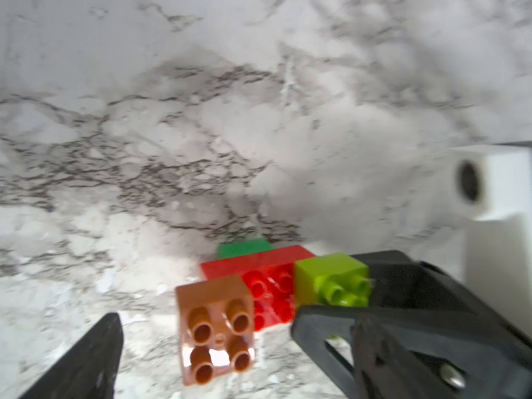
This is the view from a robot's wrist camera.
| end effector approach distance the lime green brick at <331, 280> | 1.4 in |
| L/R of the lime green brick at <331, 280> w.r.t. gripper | Right |
